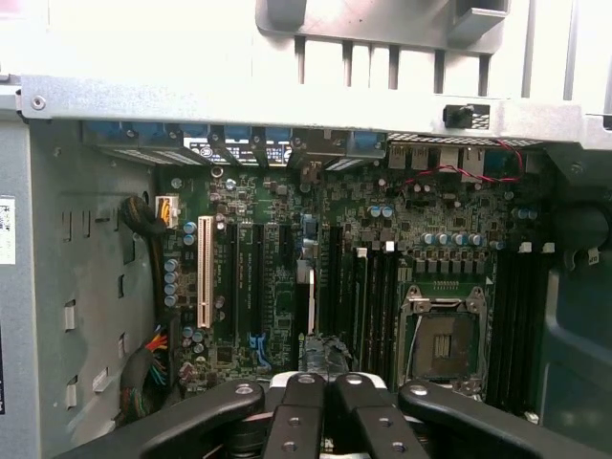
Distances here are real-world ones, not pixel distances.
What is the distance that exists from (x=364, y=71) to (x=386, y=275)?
17.4 cm

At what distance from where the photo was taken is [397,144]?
280mm

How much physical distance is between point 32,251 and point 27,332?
0.034 metres

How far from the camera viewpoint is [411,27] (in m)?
0.316

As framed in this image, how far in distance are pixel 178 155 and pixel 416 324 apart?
22.9cm

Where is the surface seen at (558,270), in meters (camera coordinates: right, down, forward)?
(0.215, 0.031, 0.315)

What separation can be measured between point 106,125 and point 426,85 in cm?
25.7

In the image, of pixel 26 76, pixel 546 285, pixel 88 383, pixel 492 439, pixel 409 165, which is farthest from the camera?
pixel 546 285

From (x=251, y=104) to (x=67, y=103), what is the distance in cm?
7.0

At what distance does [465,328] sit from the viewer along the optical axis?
320mm

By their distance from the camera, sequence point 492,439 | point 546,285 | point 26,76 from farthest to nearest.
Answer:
point 546,285 → point 26,76 → point 492,439

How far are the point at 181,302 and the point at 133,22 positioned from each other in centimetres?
23.0

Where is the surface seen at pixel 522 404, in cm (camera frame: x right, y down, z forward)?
(19.1, 15.0, 32.7)

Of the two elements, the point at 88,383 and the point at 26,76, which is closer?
the point at 26,76

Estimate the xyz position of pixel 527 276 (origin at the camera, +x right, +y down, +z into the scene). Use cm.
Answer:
(19.1, 3.7, 32.1)

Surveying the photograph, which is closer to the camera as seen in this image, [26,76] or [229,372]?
[26,76]

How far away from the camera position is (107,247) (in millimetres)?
218

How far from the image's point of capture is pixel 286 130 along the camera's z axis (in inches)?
7.08

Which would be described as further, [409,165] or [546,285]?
[546,285]

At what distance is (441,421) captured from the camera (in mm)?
92

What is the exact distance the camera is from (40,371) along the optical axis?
6.21 inches

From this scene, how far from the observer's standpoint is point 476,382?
324 mm

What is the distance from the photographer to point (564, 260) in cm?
30.7
